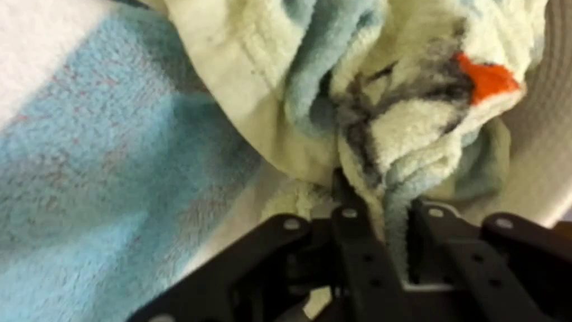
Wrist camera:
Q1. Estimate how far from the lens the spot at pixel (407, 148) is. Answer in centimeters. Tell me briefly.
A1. Roughly 13.2 centimeters.

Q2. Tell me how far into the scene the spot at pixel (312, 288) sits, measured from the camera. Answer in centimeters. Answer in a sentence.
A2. Its depth is about 12.6 centimeters.

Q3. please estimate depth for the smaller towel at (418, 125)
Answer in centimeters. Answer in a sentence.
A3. The depth is 13.1 centimeters.

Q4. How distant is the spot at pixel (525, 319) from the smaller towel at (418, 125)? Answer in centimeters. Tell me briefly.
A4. approx 7.0 centimeters

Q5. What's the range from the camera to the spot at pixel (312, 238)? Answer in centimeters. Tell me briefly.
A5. Close to 12.2 centimeters.

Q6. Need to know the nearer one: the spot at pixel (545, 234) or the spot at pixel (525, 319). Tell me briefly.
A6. Should be the spot at pixel (525, 319).

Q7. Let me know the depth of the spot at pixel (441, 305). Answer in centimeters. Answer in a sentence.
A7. It's about 9.0 centimeters away.

